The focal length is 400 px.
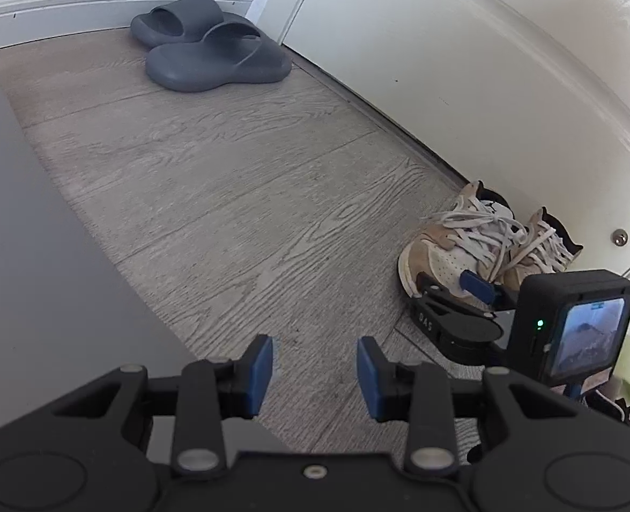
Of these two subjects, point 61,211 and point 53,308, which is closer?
point 53,308

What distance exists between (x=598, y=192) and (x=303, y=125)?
0.497 metres

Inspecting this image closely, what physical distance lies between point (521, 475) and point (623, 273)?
73.3cm

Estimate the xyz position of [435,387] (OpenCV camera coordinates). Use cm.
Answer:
(2.7, 3.0, 8.5)

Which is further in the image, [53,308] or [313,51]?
[313,51]

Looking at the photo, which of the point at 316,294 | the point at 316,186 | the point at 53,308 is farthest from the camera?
the point at 316,186

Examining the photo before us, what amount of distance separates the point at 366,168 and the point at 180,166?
27.8 cm

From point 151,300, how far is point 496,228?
425 mm

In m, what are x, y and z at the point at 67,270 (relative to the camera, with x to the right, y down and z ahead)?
(-0.183, 0.012, 0.257)

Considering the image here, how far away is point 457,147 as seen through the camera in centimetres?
64.3

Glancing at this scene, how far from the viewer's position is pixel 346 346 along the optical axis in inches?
13.60

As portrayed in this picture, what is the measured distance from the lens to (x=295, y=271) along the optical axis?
0.374m

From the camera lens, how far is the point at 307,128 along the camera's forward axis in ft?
1.844

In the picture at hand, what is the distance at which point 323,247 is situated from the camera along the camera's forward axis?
1.357 feet

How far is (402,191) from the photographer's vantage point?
57.0 cm

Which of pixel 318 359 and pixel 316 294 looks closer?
pixel 318 359

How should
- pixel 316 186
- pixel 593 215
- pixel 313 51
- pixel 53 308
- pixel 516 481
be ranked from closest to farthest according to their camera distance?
1. pixel 516 481
2. pixel 53 308
3. pixel 316 186
4. pixel 593 215
5. pixel 313 51

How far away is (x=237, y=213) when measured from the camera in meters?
0.387

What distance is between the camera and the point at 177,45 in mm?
483

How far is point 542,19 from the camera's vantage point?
0.471 meters

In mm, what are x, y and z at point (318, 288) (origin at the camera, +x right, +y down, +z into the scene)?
(4, 30, 375)

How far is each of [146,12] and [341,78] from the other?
370 mm

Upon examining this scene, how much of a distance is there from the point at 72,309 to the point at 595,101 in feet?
2.340
